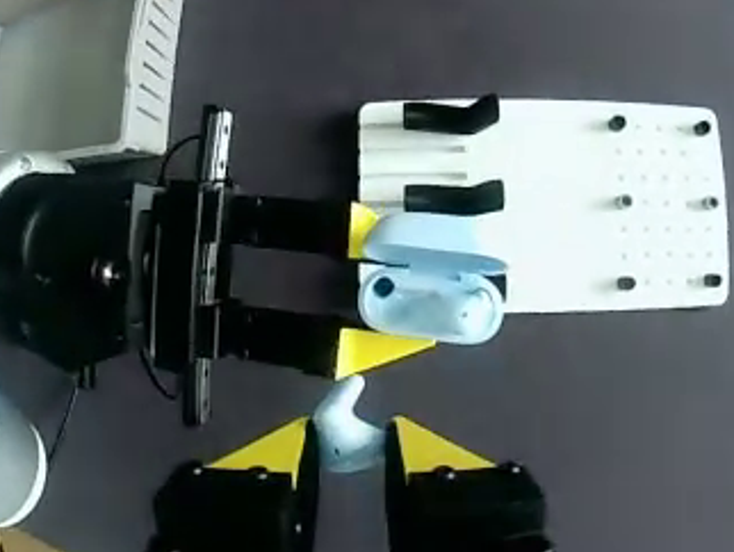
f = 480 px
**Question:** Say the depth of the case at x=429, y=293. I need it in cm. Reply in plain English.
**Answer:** 16.1 cm.

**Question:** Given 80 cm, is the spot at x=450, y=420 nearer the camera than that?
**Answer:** yes

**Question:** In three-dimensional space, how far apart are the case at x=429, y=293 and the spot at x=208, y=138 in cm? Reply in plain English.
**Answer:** About 10.8 cm, straight-line.

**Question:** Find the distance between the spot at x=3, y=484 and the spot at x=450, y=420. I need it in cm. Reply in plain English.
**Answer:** Around 32.5 cm, point to point.

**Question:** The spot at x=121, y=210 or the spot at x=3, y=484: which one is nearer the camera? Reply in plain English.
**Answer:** Going with the spot at x=121, y=210.

